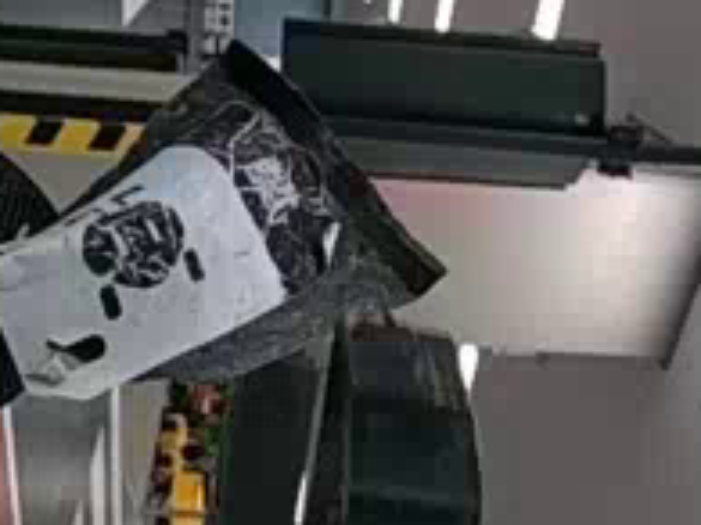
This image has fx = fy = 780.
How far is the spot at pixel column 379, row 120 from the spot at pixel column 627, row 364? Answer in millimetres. approx. 1977 mm
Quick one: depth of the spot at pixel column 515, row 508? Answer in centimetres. approx. 406.8 cm
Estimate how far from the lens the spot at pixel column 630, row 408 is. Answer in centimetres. approx. 310.3 cm
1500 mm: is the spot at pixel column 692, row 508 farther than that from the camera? yes
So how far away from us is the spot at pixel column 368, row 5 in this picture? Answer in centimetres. approx. 957.1 cm
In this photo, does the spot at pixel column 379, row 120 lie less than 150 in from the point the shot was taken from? yes
